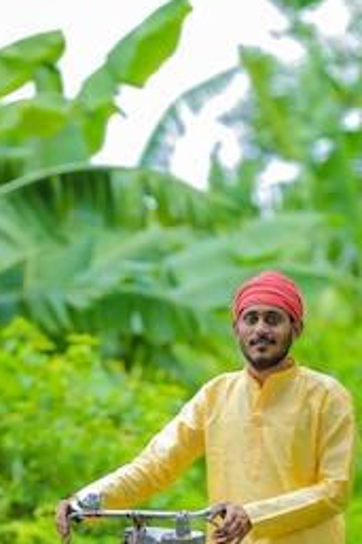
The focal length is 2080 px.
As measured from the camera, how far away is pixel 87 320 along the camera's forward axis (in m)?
16.7

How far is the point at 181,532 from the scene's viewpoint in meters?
6.68

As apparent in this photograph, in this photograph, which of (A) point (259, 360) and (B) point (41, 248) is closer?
(A) point (259, 360)

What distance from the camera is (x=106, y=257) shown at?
58.5 ft

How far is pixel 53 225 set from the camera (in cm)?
1722

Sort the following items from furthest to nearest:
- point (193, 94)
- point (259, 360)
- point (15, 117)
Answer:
point (193, 94) → point (15, 117) → point (259, 360)

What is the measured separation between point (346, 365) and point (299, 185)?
6.66 metres

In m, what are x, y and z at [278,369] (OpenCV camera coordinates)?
(0.33, 0.33, 6.97)

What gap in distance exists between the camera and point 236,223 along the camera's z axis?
1907cm

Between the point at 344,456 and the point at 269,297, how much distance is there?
59 centimetres

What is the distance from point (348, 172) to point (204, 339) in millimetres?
6646

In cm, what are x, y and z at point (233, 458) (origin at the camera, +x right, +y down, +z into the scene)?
(18, 63, 701)

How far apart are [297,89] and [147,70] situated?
668 centimetres

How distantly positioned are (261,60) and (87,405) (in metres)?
10.9

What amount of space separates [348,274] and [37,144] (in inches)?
243

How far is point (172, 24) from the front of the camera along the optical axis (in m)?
17.5

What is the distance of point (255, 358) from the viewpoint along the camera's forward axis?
6.94 metres

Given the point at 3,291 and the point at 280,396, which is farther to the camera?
the point at 3,291

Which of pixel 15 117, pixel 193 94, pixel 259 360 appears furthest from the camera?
pixel 193 94

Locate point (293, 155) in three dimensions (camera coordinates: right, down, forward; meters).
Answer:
(1.28, -1.32, 23.82)

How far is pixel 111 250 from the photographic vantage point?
59.4ft

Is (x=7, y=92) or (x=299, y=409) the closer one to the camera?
(x=299, y=409)

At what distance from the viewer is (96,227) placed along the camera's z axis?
17542 millimetres
